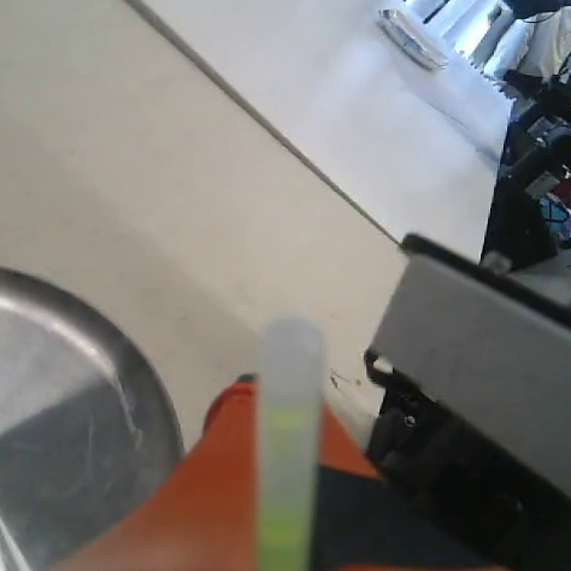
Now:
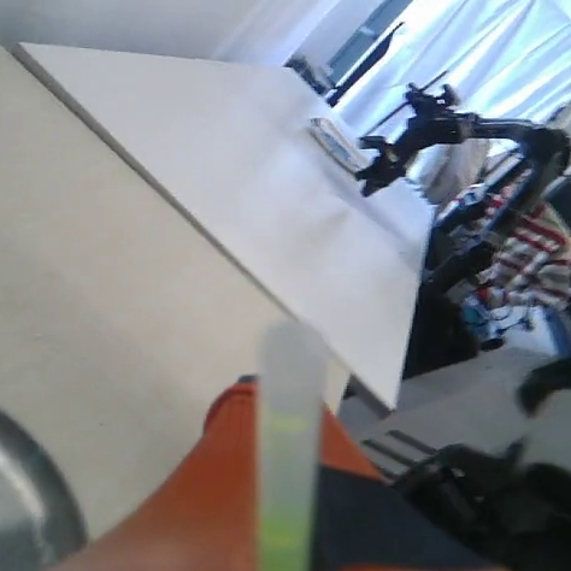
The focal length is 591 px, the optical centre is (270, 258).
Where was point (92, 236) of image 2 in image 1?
[156, 137]
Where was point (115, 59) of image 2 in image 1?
out of view
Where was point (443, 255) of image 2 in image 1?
[524, 150]
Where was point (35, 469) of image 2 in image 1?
[121, 355]
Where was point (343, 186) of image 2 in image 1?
[418, 82]
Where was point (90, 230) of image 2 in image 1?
[155, 131]
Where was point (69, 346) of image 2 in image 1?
[143, 244]
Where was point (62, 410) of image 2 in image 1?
[141, 303]
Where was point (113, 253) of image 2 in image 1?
[179, 154]
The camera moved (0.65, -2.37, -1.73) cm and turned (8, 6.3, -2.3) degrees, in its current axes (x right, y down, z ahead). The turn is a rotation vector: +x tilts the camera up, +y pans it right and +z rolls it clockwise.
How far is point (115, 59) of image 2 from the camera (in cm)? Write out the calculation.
In image 1: out of view, so can't triangulate
Depth by eye ≈ 107.4 cm
